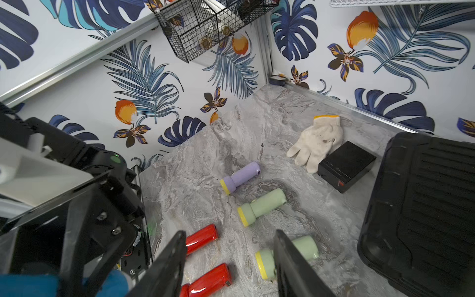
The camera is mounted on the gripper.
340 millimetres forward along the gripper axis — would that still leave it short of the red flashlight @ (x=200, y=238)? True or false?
False.
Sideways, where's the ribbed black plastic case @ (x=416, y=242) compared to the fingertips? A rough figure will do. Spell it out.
Right two hundred seventy-seven millimetres.
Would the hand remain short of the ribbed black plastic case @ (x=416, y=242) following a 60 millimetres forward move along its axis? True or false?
True.
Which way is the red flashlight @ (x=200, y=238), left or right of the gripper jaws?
Left.
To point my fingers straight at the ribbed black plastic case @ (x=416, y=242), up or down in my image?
Down.
